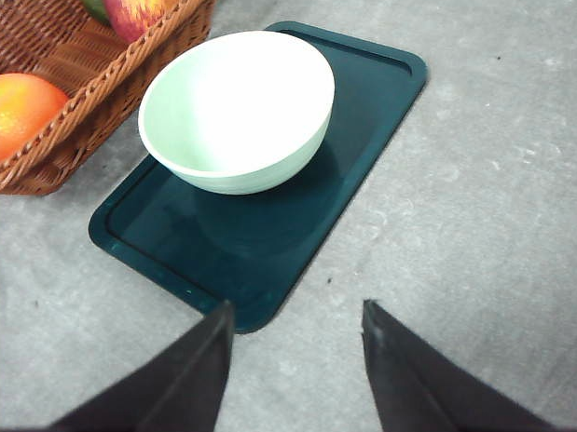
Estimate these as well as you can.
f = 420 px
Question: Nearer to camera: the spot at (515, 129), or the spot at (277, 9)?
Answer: spot at (515, 129)

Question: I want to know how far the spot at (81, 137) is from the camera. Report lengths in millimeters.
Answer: 334

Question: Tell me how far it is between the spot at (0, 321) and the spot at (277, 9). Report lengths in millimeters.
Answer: 361

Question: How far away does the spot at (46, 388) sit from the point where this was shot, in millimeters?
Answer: 266

